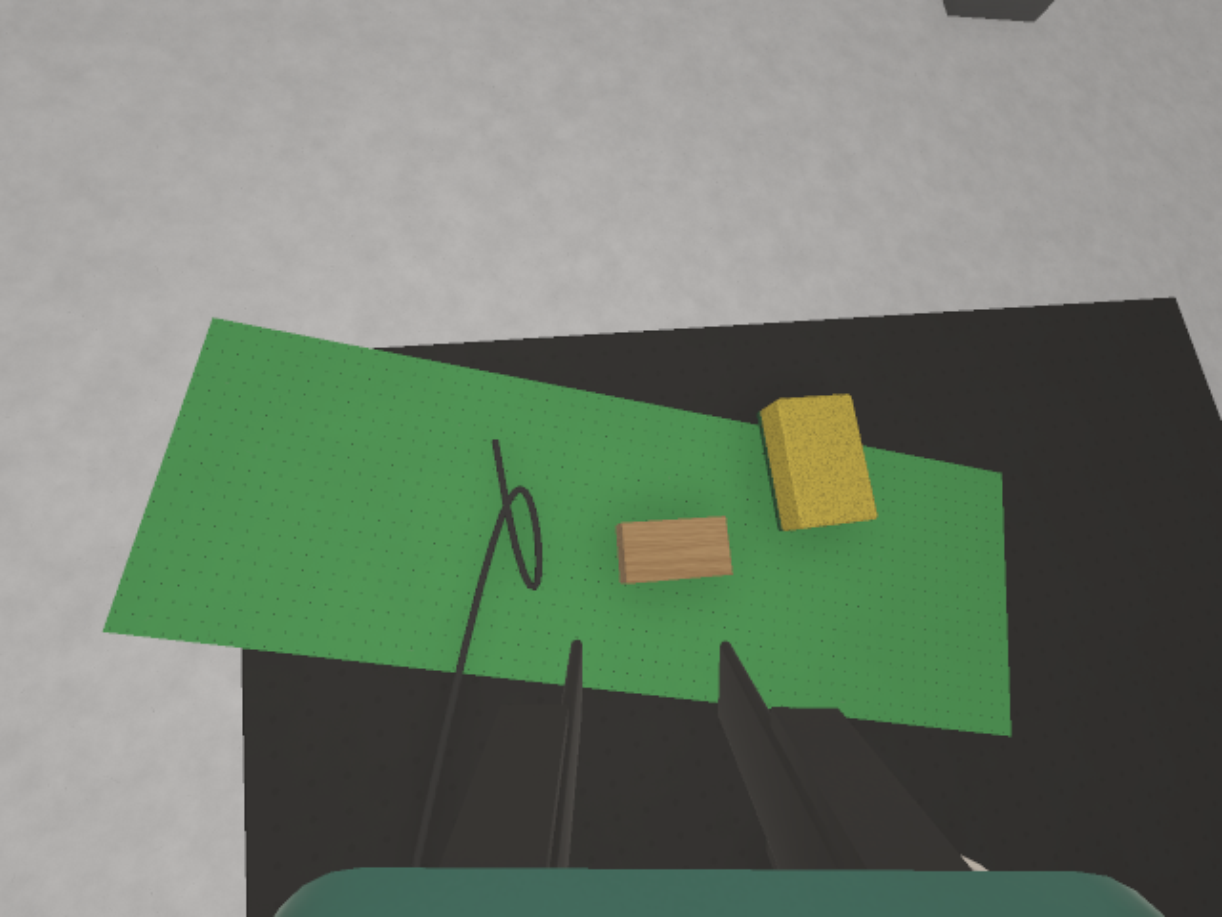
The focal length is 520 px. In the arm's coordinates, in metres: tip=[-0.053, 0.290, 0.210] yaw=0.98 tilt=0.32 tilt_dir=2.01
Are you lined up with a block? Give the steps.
Block: at (673, 549)
Spot straight below the gripper: (567, 612)
Offset right in the picture: about 0.071 m
Offset up in the picture: about 0.045 m
Picture right, in the arm's axes = (cos(yaw), sin(yaw)) = (cos(0.98), sin(0.98)) = (0.557, 0.830)
Picture up, in the arm's axes = (-sin(yaw), cos(yaw)) = (-0.830, 0.557)
Move = offset right * picture right + offset up * picture up = 0.071 * (0.557, 0.830) + 0.045 * (-0.830, 0.557) = (0.002, 0.084) m
Goal = tip + move = (-0.053, 0.290) + (0.002, 0.084) = (-0.051, 0.374) m
Length of the move = sqrt(0.002^2 + 0.084^2) = 0.084 m
Lined up (within 0.02 m)? 0.084 >= 0.02, so no
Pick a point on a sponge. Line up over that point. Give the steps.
Sponge: at (816, 463)
Spot straight below the gripper: (567, 612)
Offset right in the picture: about 0.180 m
Offset up in the picture: about 0.111 m
Picture right, in the arm's axes = (cos(yaw), sin(yaw)) = (cos(0.98), sin(0.98)) = (0.557, 0.830)
Picture up, in the arm's axes = (-sin(yaw), cos(yaw)) = (-0.830, 0.557)
Move = offset right * picture right + offset up * picture up = 0.180 * (0.557, 0.830) + 0.111 * (-0.830, 0.557) = (0.008, 0.211) m
Goal = tip + move = (-0.053, 0.290) + (0.008, 0.211) = (-0.045, 0.501) m
Length of the move = sqrt(0.008^2 + 0.211^2) = 0.211 m
Lined up to begin with (within 0.02 m)? 0.211 >= 0.02, so no
